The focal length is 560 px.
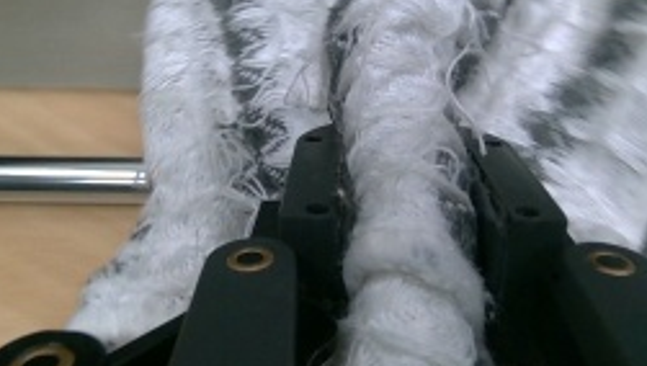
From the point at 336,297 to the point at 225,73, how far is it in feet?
0.163

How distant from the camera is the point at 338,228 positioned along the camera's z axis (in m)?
0.081

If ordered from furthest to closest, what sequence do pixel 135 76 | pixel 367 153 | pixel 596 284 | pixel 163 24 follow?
pixel 135 76, pixel 163 24, pixel 367 153, pixel 596 284

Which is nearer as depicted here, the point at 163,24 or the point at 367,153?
the point at 367,153

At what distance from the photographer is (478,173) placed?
8.7 cm

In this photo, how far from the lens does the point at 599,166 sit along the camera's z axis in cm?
9.5

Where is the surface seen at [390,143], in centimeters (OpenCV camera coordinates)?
(1.1, -0.6, 9.0)

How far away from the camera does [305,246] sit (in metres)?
0.076

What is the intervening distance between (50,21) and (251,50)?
0.242 ft

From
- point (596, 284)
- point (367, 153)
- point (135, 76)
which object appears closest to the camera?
point (596, 284)

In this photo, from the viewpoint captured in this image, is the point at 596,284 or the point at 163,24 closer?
the point at 596,284

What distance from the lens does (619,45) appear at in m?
0.104

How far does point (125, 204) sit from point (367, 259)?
56 mm

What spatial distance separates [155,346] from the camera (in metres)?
0.066

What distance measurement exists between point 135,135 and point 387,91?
6.4 centimetres

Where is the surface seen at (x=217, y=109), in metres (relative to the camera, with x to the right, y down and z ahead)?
(-0.019, -0.013, 0.101)

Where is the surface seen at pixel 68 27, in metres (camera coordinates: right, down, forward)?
(-0.067, -0.041, 0.148)

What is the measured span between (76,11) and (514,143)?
0.395 ft

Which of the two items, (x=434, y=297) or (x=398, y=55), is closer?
(x=434, y=297)

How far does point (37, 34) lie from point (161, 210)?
0.084 metres

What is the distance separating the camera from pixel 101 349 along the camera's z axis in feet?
0.206

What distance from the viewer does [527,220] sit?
7.3cm

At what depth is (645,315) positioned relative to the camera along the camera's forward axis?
6.0cm
